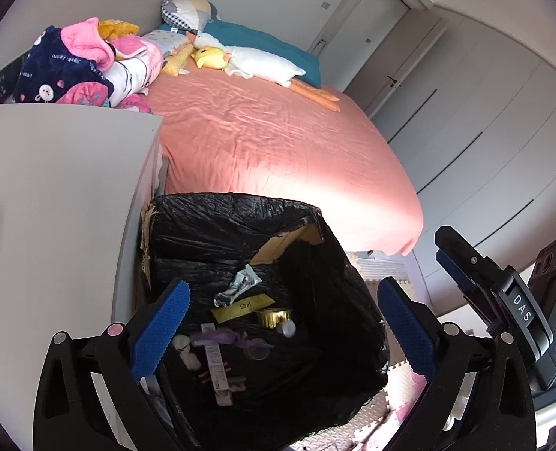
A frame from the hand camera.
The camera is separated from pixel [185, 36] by 100.7 cm.
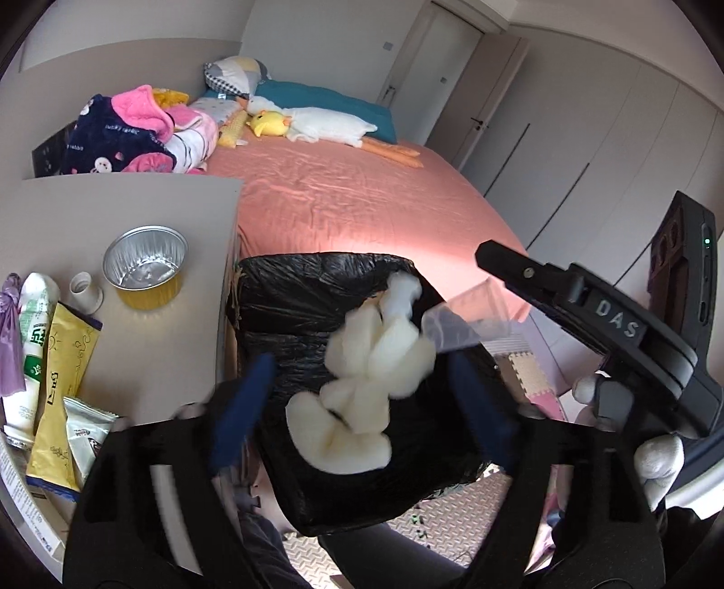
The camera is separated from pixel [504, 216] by 217.9 cm.
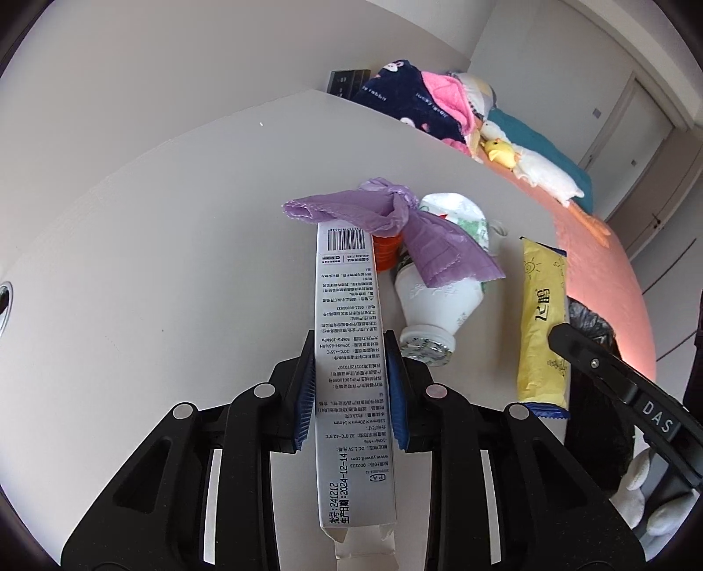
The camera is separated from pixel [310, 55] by 33.9 cm.
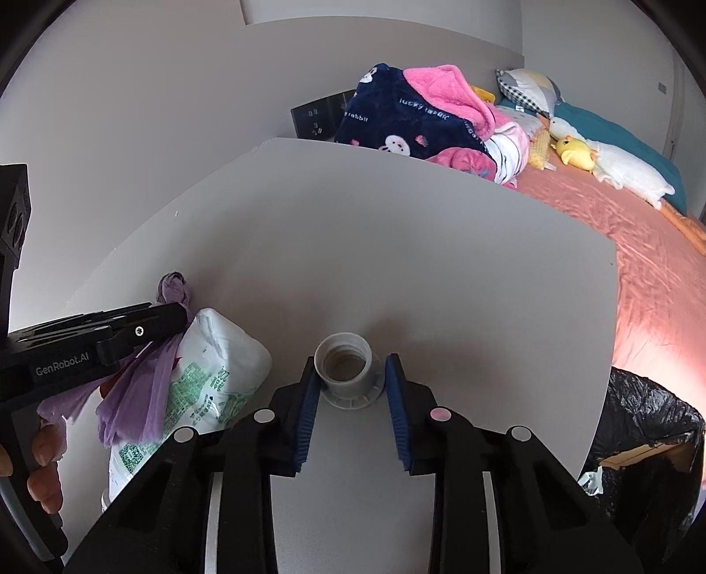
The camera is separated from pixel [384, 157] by 27.0 cm.
